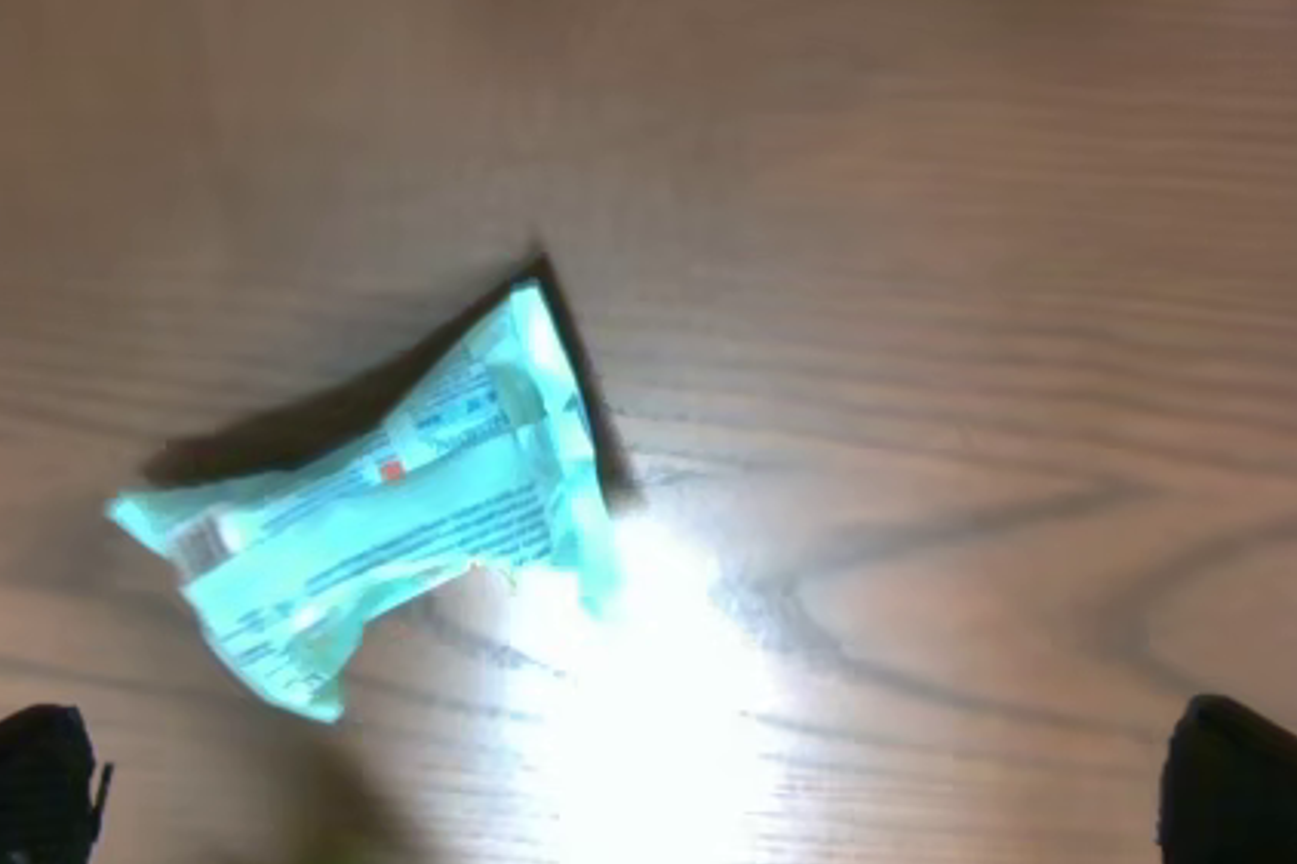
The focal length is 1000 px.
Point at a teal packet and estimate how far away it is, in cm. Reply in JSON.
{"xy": [308, 545], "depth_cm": 23.1}
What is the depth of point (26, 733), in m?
0.09
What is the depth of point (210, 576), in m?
0.24
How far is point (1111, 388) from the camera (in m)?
0.26
